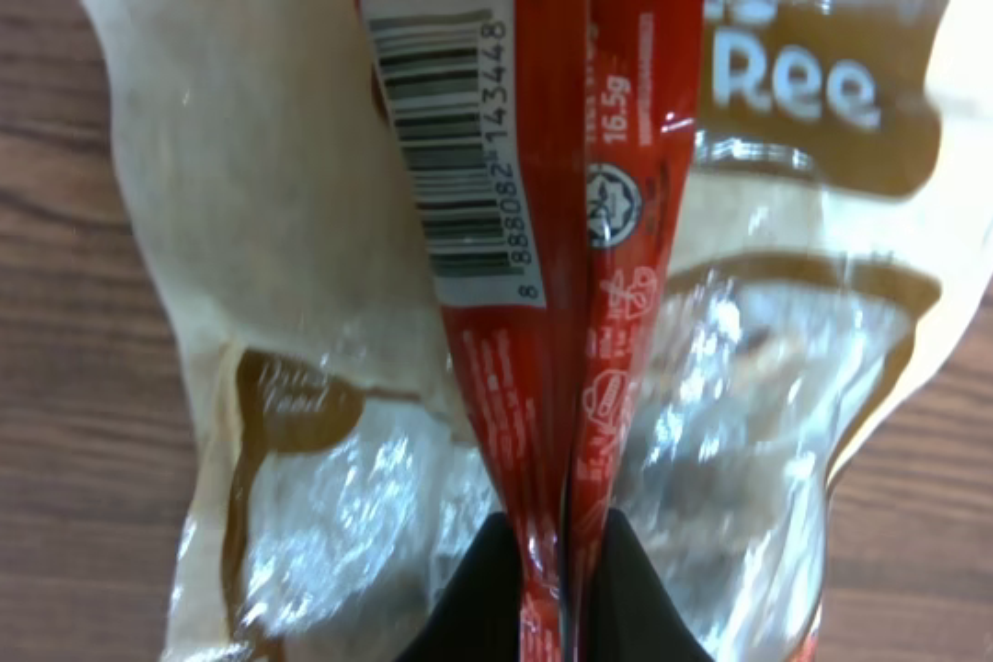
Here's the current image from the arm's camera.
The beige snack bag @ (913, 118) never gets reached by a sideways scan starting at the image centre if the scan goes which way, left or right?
left
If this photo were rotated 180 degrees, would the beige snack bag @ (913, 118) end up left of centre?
yes
